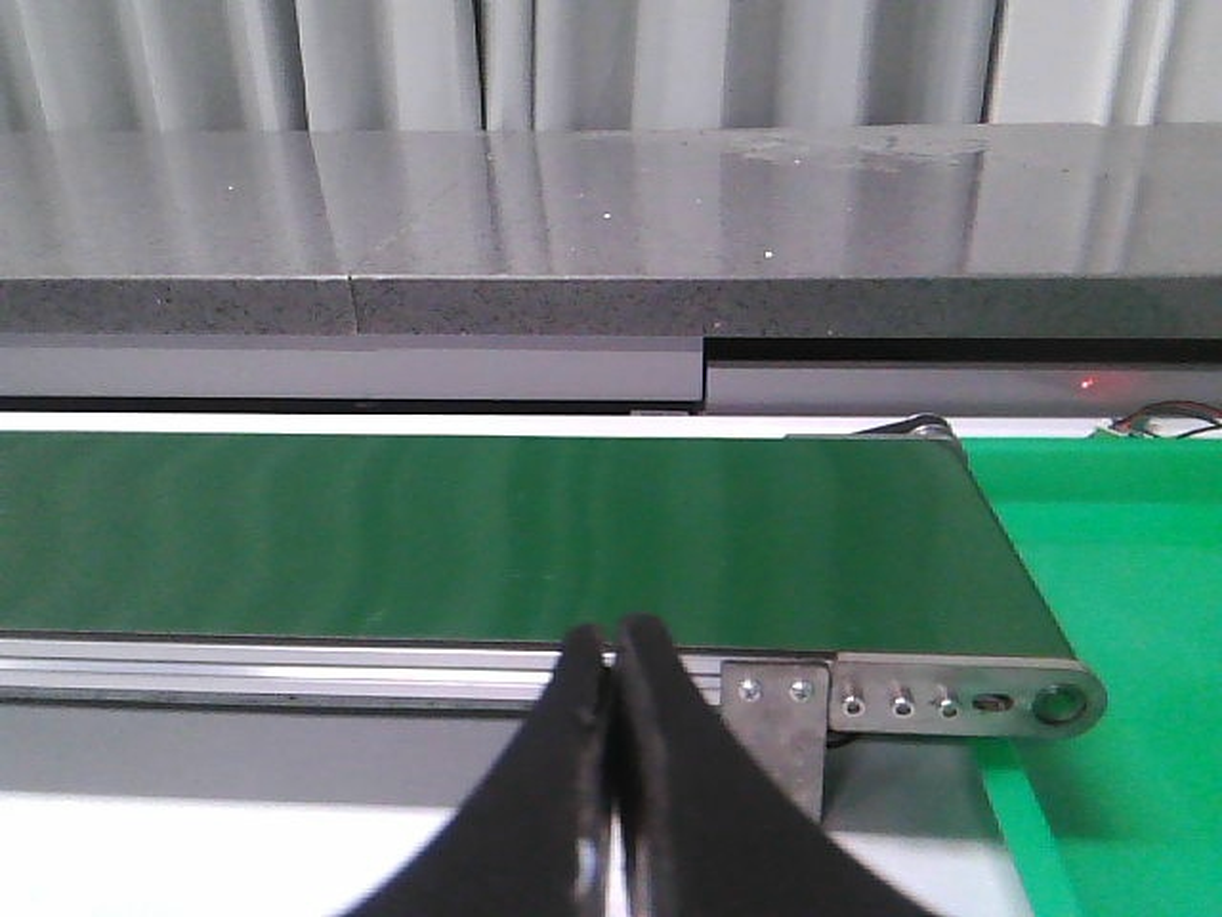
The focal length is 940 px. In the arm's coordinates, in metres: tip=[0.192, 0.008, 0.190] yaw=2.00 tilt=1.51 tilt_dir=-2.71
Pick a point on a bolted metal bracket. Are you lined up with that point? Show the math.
Bolted metal bracket: pixel (774, 702)
Going straight down, the gripper lands: below the picture
Gap right in the picture: about 0.048 m
Gap up in the picture: about 0.143 m
Picture right, in the arm's axes = (cos(yaw), sin(yaw)) = (cos(2.00), sin(2.00)) = (-0.416, 0.909)
Picture up, in the arm's axes = (-sin(yaw), cos(yaw)) = (-0.909, -0.416)
Move = gap right * picture right + gap up * picture up = 0.048 * (-0.416, 0.909) + 0.143 * (-0.909, -0.416) = (-0.150, -0.016) m
Goal = tip + move = (0.192, 0.008) + (-0.150, -0.016) = (0.042, -0.008) m
Length of the move = sqrt((-0.150)^2 + (-0.016)^2) = 0.151 m
Lined up (within 0.02 m)? 0.151 >= 0.02, so no
